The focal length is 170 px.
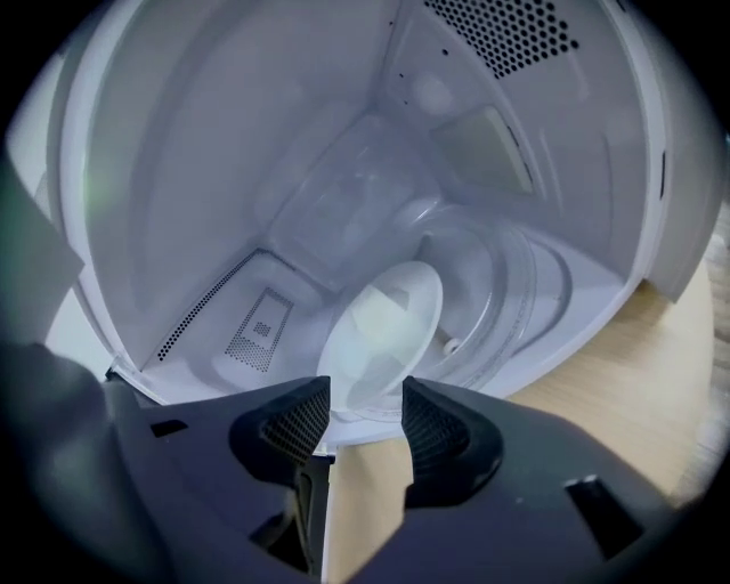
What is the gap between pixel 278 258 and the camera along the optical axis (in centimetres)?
29.5

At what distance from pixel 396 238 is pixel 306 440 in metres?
0.27

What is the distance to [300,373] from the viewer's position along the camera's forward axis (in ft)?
0.71

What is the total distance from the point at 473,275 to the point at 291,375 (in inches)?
9.34

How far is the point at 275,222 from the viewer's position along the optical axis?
281 mm

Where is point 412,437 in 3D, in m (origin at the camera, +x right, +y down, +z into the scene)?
(0.027, 0.085, 0.081)

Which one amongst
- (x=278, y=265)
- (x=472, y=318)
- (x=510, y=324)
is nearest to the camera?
(x=510, y=324)

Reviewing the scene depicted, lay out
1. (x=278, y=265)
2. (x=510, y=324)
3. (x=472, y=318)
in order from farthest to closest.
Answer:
(x=278, y=265) → (x=472, y=318) → (x=510, y=324)

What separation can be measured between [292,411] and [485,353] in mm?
109

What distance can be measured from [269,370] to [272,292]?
0.13 metres

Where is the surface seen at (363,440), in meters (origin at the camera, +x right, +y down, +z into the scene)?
(-0.003, 0.137, 0.130)

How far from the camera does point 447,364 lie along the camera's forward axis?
0.10 m

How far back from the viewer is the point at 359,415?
0.13 metres

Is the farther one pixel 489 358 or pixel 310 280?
pixel 310 280

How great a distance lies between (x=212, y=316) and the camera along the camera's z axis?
172mm

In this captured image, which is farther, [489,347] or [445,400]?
[489,347]

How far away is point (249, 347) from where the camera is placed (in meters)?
0.19

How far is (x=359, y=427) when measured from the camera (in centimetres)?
12.7

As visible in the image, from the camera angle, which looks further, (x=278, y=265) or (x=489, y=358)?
(x=278, y=265)

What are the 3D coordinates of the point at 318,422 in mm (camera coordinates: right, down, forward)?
(-27, 73, 82)

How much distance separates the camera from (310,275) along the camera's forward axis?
1.057 ft

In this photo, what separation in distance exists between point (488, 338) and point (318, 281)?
29.5cm

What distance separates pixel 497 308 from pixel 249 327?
26.8cm
